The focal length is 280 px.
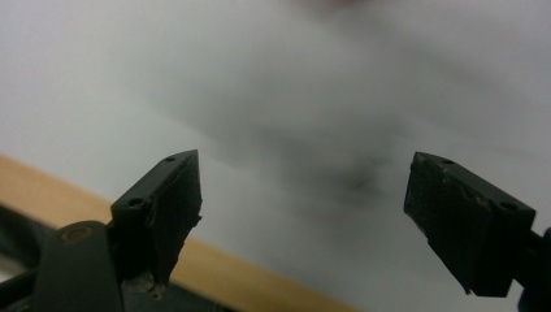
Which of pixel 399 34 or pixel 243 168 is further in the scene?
pixel 243 168

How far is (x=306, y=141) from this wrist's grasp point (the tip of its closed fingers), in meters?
0.02

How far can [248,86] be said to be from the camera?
0.12 m

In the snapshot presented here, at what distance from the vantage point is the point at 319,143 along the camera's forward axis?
0.12m

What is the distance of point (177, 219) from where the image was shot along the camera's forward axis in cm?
8.0

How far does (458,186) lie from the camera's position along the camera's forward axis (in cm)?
7.4

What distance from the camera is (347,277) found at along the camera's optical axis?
0.14 metres

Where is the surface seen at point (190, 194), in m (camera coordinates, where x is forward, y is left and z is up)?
(0.091, 0.027, -0.012)

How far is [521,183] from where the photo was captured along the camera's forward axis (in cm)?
11.8

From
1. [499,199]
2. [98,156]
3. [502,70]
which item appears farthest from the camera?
[98,156]

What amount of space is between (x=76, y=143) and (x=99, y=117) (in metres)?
0.02

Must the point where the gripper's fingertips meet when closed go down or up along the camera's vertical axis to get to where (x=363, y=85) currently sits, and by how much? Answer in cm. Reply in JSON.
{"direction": "up", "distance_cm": 3.8}

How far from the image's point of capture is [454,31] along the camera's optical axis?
109mm

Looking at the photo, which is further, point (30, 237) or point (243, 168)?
point (30, 237)

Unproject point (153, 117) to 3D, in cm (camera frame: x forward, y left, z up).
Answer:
(13.1, 5.6, 1.8)

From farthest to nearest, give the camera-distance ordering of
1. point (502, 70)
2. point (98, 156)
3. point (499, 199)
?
point (98, 156) > point (502, 70) > point (499, 199)

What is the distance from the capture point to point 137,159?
0.14 meters

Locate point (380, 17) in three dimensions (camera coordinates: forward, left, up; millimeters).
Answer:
(111, -42, 55)

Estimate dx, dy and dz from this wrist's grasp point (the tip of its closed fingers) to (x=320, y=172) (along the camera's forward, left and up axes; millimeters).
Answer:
(15, -12, 1)

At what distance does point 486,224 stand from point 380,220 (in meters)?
0.07

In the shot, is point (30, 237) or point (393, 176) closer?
point (393, 176)

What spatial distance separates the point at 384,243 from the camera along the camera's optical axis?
13.1cm

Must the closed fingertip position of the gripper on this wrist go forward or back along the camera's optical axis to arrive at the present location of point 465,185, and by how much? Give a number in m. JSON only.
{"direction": "back", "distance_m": 0.041}

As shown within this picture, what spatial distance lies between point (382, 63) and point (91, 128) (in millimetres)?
137

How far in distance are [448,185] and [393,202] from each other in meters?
0.05

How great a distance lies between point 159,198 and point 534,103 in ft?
0.47
